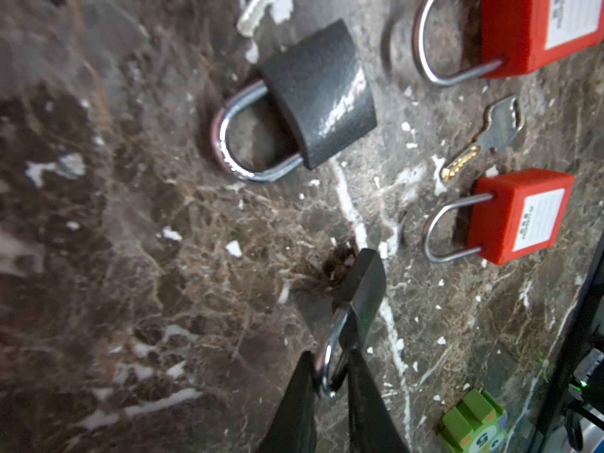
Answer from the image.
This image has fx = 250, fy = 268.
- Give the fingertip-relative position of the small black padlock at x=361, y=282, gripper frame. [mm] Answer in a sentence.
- 13 mm right, 23 mm up and 16 mm forward to get there.
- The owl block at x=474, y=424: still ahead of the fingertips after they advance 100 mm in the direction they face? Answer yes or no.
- No
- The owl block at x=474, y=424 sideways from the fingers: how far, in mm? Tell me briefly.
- Roughly 112 mm right for the owl block at x=474, y=424.
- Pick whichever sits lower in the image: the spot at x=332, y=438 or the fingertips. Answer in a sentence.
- The spot at x=332, y=438 is lower in the image.
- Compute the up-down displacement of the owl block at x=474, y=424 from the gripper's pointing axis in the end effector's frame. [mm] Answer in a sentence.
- Move 131 mm down.
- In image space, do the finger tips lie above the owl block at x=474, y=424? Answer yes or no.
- Yes.
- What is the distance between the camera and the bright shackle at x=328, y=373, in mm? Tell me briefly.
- 79 mm from the camera.
